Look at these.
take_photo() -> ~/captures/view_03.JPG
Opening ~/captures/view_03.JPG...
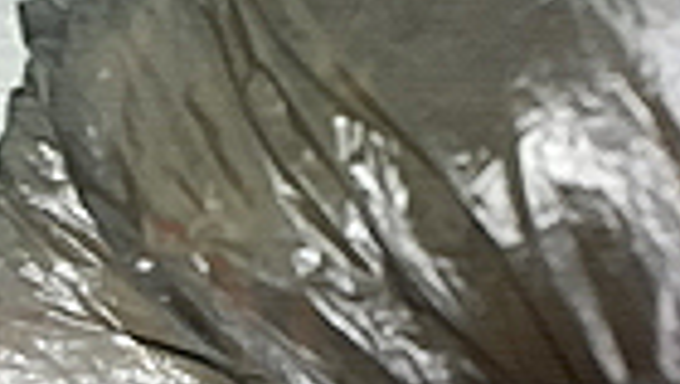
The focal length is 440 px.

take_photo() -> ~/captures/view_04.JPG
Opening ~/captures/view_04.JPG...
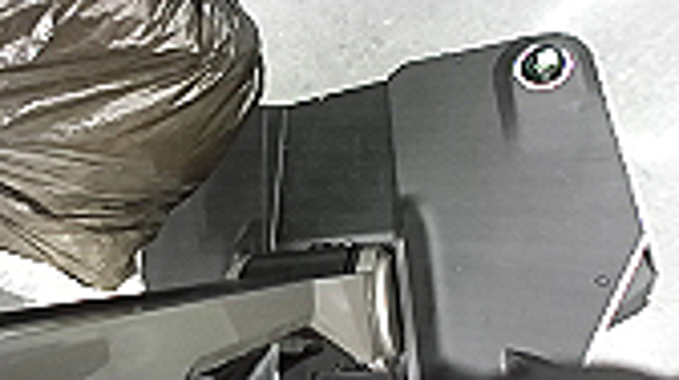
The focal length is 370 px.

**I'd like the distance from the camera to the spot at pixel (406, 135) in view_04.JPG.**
The spot at pixel (406, 135) in view_04.JPG has a depth from the camera of 41.1 cm.

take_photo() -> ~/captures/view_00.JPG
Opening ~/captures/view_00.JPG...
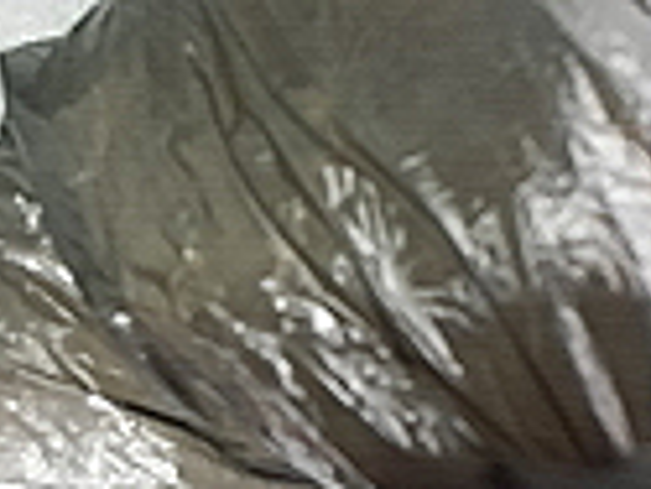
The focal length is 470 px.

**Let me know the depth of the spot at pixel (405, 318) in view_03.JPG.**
The distance between the lens and the spot at pixel (405, 318) in view_03.JPG is 13.1 cm.

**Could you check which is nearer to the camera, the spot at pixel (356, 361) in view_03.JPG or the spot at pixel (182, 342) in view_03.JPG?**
The spot at pixel (356, 361) in view_03.JPG and the spot at pixel (182, 342) in view_03.JPG differ in depth, and the closer of them is the spot at pixel (356, 361) in view_03.JPG.

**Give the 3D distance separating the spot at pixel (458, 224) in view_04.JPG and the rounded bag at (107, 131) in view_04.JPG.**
The rounded bag at (107, 131) in view_04.JPG lies at a distance from the spot at pixel (458, 224) in view_04.JPG of about 32.1 cm.

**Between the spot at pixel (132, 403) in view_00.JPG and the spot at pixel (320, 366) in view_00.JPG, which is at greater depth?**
As for the spot at pixel (132, 403) in view_00.JPG and the spot at pixel (320, 366) in view_00.JPG, the farther away is the spot at pixel (132, 403) in view_00.JPG.

